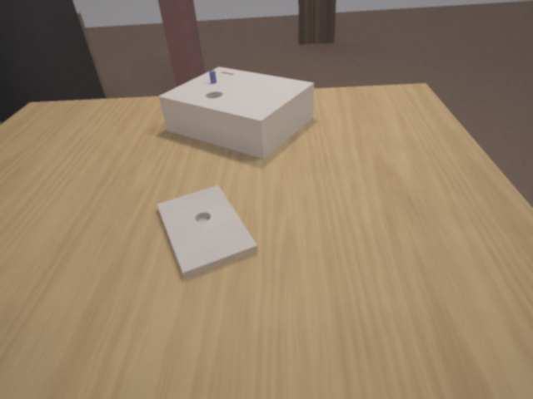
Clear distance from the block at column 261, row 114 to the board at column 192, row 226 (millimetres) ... 92
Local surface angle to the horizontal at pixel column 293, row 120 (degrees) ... 90
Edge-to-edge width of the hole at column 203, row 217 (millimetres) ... 18
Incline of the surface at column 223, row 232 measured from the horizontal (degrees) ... 0
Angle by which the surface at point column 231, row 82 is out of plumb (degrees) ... 90
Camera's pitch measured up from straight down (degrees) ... 52
